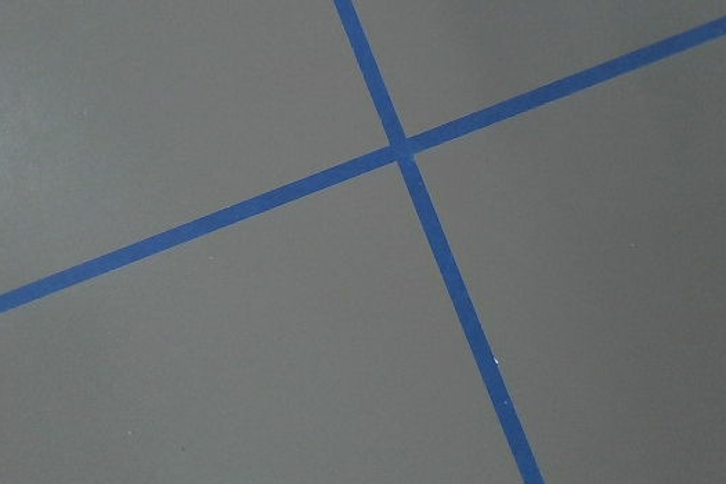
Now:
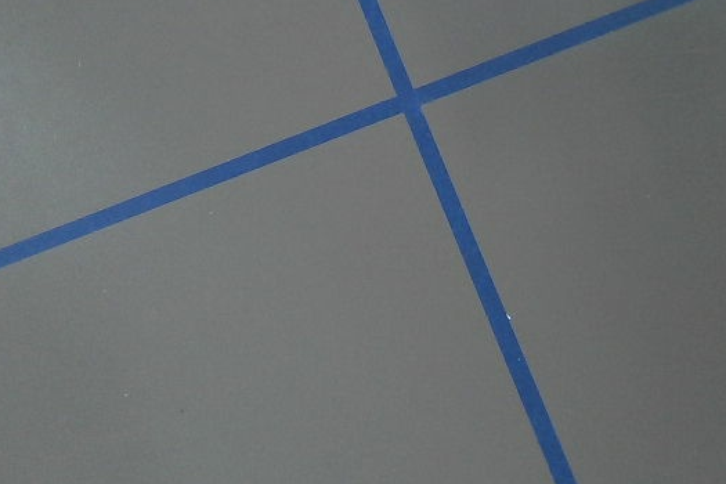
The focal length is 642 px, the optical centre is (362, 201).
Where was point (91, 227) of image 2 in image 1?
[97, 270]
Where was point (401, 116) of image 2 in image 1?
[394, 165]
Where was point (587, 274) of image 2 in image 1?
[572, 320]
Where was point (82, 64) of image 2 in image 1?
[87, 112]
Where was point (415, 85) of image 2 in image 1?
[408, 134]
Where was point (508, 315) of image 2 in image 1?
[496, 359]
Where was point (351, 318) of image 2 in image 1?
[345, 361]
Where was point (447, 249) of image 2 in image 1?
[438, 294]
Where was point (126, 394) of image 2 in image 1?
[130, 432]
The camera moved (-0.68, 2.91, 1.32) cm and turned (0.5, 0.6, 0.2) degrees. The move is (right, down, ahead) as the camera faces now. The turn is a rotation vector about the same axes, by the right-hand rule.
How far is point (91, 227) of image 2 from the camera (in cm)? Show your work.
Match in image 1: (97, 270)
Lens distortion: small
With the camera's turn undone = (97, 270) rotated by (-0.5, -0.6, -0.2) degrees = (89, 277)
Parallax in y = 277 - 227 = 50 px
Pixels from centre = 277 - 201 = 76 px
Depth = (focal length * move down - pixels from centre * move ahead) / parallax = (642 * 2.91 - 76 * 1.32) / 50 = (1868.22 - 100.32) / 50 = 1767.9 / 50 = 35.4 cm
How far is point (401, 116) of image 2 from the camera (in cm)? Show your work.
Match in image 1: (394, 165)
Lens distortion: small
With the camera's turn undone = (394, 165) rotated by (-0.5, -0.6, -0.2) degrees = (387, 171)
Parallax in y = 171 - 116 = 55 px
Pixels from centre = 171 - 201 = -30 px
Depth = (focal length * move down - pixels from centre * move ahead) / parallax = (642 * 2.91 - (-30) * 1.32) / 55 = (1868.22 - (-39.6)) / 55 = 1907.82 / 55 = 34.7 cm
